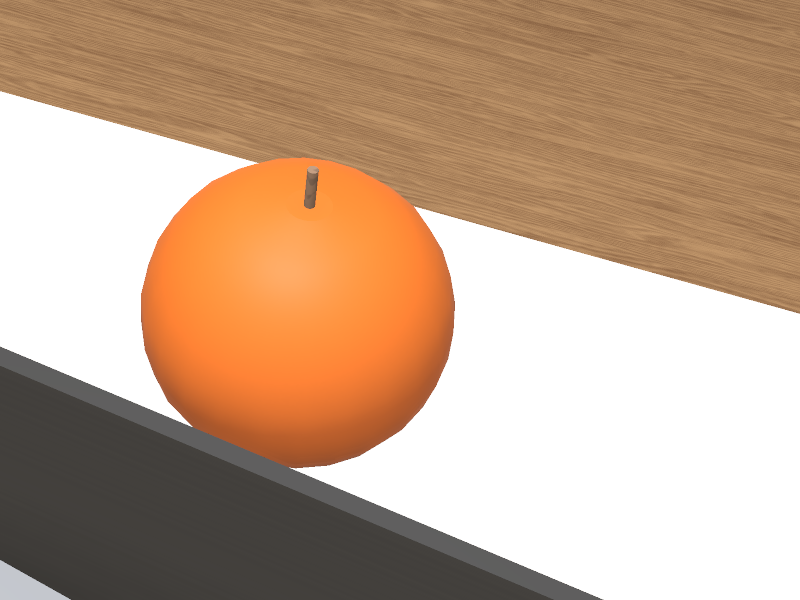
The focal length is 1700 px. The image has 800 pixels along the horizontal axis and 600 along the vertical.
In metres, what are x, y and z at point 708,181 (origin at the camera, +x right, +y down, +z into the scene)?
(0.279, -0.107, 1.544)

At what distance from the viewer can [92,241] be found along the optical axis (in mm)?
452

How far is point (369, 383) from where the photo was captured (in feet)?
1.205

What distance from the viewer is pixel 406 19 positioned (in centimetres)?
166.8

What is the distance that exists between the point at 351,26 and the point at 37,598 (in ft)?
4.658

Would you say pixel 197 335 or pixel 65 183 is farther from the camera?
pixel 65 183

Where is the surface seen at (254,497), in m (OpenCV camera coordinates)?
(-0.027, 0.036, 0.311)

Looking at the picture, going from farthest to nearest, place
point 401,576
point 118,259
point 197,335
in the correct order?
point 118,259 > point 197,335 > point 401,576

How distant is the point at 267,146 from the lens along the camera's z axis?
150.9cm

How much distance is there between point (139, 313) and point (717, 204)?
1.146 meters

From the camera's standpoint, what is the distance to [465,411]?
424 mm

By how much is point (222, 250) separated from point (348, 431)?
0.048 m

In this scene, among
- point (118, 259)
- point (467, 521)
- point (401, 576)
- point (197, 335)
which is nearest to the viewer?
point (401, 576)

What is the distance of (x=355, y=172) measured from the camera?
1.276 feet

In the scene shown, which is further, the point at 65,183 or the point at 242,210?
the point at 65,183

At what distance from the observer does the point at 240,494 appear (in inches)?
12.30

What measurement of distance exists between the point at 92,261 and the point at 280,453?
9.8cm

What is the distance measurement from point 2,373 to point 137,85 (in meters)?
1.258

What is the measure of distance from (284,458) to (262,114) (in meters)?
1.181

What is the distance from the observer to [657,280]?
0.466 meters

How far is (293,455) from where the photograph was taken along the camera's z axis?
1.240 feet

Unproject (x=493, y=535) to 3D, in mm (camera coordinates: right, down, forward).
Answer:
(22, 55, 397)
